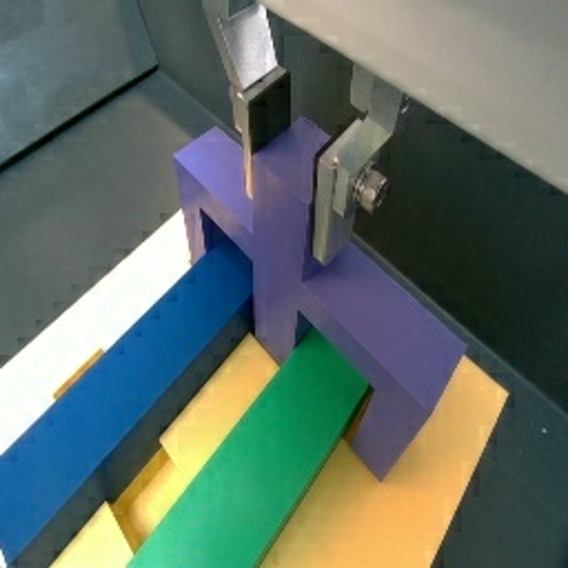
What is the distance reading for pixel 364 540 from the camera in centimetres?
16.6

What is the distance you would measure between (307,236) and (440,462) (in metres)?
0.122

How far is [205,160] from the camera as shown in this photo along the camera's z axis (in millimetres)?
187

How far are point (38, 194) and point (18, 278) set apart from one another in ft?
0.270

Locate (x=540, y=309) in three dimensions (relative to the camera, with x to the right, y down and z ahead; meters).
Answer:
(0.180, 0.013, 0.236)

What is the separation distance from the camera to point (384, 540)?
16.6cm

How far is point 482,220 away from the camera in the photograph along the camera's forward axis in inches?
9.63

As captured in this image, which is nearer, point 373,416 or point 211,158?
point 373,416

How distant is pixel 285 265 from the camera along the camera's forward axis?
15.3 centimetres

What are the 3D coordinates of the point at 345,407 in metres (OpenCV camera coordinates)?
(0.033, 0.045, 0.168)

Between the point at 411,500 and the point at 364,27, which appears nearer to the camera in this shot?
the point at 364,27

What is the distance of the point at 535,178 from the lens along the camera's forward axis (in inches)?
8.43

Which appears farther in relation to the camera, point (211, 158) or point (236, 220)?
point (211, 158)

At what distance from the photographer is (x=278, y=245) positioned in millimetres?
150

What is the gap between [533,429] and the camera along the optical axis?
241mm

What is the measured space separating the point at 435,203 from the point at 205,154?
17.7 cm

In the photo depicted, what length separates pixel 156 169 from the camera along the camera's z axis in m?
0.367

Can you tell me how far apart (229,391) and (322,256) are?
0.318ft

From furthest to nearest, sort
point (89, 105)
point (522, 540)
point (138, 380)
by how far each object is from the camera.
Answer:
1. point (89, 105)
2. point (522, 540)
3. point (138, 380)

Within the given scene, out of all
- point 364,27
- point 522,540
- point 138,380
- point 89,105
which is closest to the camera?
point 364,27

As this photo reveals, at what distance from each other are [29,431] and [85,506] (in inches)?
1.51

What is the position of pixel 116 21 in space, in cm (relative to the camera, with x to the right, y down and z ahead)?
(-20.0, -24.5, 42.6)

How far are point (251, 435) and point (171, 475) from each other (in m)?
0.069
